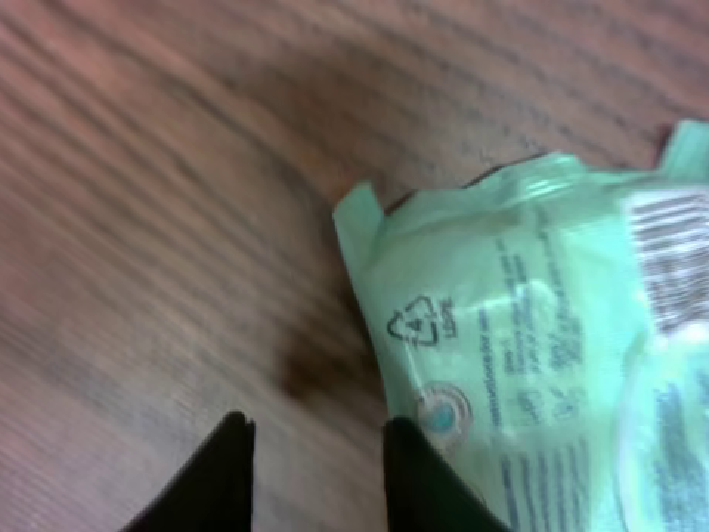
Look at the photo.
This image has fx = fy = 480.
The point at (575, 145) sits 103 millimeters from the camera.
Comparing how far the point at (225, 241) and the point at (426, 494) are from the camera, the nearer is the point at (426, 494).
The distance between the camera and the point at (268, 448) comes out to 115 millimeters.
The estimated depth of the point at (392, 124) from the camera is 102 millimeters.
From the viewpoint of this photo, the point at (107, 215) is 105 millimeters away.
The camera is separated from the point at (392, 345) by 95 millimeters.
Going straight from the point at (392, 345) to the point at (426, 494) covers 34 millimeters.
